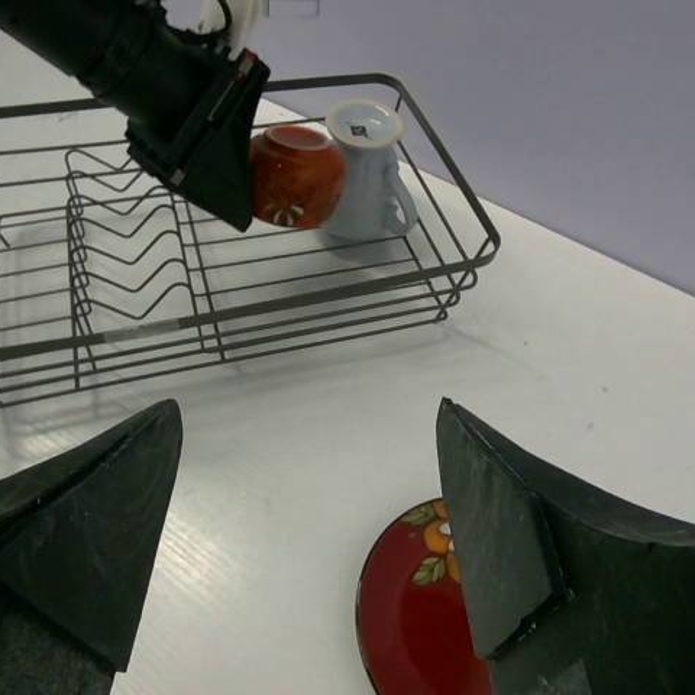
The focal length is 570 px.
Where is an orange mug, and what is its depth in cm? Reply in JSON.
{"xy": [297, 165], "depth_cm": 40.7}
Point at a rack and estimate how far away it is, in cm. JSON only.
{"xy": [65, 275], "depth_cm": 51.0}
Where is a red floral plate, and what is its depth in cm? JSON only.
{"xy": [413, 629], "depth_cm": 35.7}
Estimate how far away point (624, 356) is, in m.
0.504
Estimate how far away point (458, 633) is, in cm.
35.8
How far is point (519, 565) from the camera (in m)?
0.083
